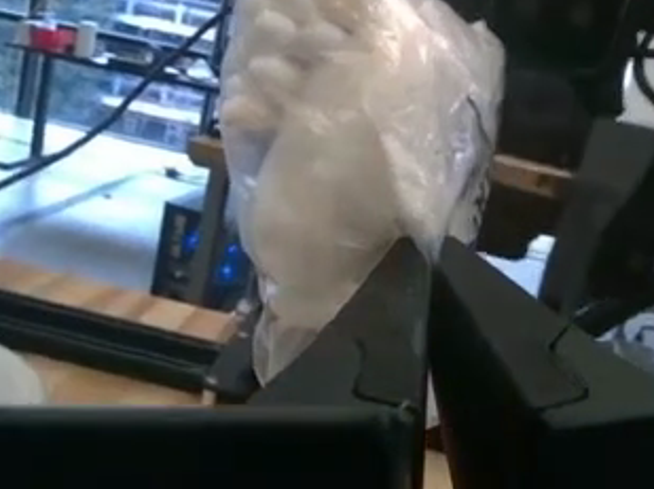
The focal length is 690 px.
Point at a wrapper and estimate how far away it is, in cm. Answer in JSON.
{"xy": [360, 70], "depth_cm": 11.4}
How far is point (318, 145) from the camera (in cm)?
11.2
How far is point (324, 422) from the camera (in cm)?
3.4
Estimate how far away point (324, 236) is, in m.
0.11
